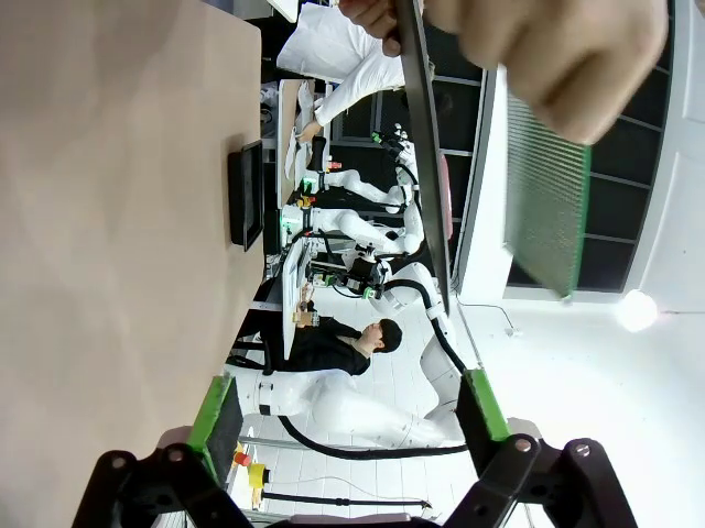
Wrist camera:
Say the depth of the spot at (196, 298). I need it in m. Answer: 0.536 meters
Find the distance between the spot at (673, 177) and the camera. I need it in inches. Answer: 161.7 inches
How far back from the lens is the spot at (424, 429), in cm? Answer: 90.6 centimeters
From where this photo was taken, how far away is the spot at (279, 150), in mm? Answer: 1623 millimeters
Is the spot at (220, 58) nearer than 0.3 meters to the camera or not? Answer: no
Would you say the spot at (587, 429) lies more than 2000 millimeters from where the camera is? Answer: yes
